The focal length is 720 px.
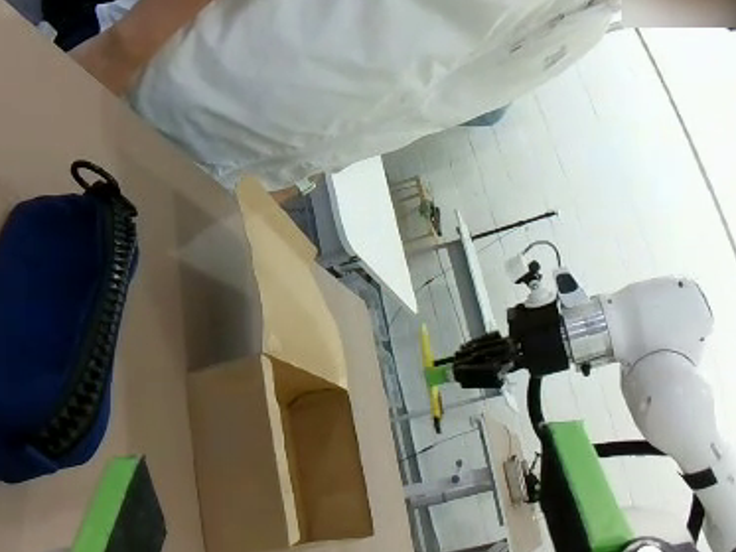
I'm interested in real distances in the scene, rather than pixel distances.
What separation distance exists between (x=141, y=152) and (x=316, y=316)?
0.278 m

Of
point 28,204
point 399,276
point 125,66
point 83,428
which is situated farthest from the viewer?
point 399,276

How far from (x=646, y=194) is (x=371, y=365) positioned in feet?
12.226

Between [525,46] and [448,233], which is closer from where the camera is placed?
[525,46]

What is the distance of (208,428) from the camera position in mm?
650

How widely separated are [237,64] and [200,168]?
0.550 feet

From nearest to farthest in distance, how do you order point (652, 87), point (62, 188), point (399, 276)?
point (62, 188) < point (399, 276) < point (652, 87)

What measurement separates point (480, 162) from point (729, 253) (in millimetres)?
1827

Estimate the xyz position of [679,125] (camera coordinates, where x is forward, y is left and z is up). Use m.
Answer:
(4.531, -2.145, 1.016)

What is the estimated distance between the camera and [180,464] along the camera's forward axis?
61.6 centimetres

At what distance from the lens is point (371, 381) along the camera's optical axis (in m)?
1.293

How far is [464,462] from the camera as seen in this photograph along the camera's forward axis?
157.35 inches

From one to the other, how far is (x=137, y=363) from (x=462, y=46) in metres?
0.469

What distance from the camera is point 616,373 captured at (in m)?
4.182

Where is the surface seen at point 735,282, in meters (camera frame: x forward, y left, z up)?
(4.111, -2.307, -0.058)

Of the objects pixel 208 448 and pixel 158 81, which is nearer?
pixel 208 448

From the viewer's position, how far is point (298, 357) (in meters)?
0.739

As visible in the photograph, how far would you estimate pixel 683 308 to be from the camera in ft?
2.621

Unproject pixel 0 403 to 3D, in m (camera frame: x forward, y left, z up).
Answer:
(0.352, 0.199, -0.071)

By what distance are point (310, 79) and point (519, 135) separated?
14.430 feet

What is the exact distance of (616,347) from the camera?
818mm

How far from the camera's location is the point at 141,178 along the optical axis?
686 mm

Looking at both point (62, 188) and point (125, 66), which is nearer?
point (62, 188)
